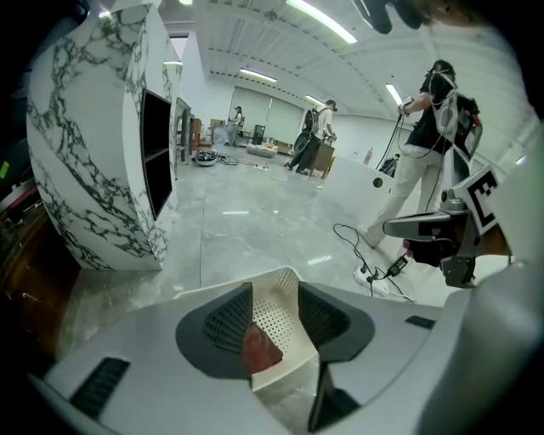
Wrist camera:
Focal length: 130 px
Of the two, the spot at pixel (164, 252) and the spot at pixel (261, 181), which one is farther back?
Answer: Of the spot at pixel (164, 252) and the spot at pixel (261, 181), the more distant from the viewpoint is the spot at pixel (261, 181).
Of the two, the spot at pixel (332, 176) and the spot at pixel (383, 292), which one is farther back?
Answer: Of the spot at pixel (332, 176) and the spot at pixel (383, 292), the more distant from the viewpoint is the spot at pixel (332, 176).
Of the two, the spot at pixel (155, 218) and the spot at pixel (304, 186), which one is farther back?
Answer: Of the spot at pixel (155, 218) and the spot at pixel (304, 186), the more distant from the viewpoint is the spot at pixel (304, 186).
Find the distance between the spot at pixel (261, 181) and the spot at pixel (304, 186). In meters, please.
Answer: distance from the spot at pixel (261, 181) to the spot at pixel (304, 186) is roughly 0.69 m
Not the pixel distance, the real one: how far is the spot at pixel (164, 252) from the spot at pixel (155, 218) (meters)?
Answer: The actual distance between the spot at pixel (164, 252) and the spot at pixel (155, 218) is close to 0.16 m.
